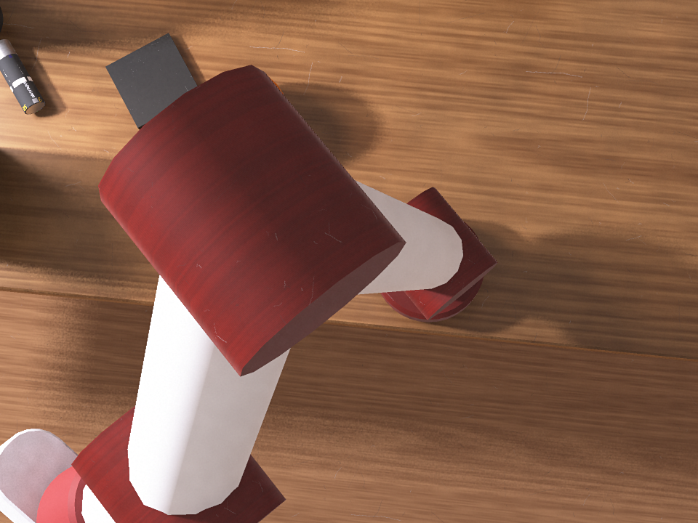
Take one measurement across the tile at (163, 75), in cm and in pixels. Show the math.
Actual span ≈ 6.6 cm
Opposite edges: (122, 97), (186, 63)
Apparent span = √((186 − 122)² + (97 − 63)²) = 72 px
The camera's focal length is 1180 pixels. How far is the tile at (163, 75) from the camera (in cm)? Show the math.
Distance from the camera = focal length × actual span / apparent span = 1180 × 6.6 / 72 = 108.2 cm
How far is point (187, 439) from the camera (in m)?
0.493
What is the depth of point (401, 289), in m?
0.735
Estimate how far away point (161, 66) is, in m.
1.084
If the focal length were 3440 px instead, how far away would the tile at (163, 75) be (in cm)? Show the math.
Distance from the camera = focal length × actual span / apparent span = 3440 × 6.6 / 72 = 315.3 cm
